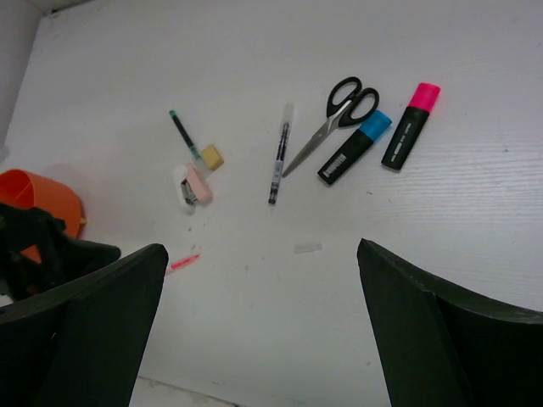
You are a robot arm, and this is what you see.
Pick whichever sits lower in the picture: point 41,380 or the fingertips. Point 41,380.
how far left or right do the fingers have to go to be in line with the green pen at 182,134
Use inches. 5.2 inches left.
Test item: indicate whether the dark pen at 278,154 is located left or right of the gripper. Right.
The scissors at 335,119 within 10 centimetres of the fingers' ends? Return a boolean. False
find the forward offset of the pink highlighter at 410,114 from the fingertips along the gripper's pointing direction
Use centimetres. About 24.3 centimetres.
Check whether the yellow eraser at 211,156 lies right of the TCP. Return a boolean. False
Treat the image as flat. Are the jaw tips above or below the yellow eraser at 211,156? Below.
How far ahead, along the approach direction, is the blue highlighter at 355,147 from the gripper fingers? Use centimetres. About 22.6 centimetres.
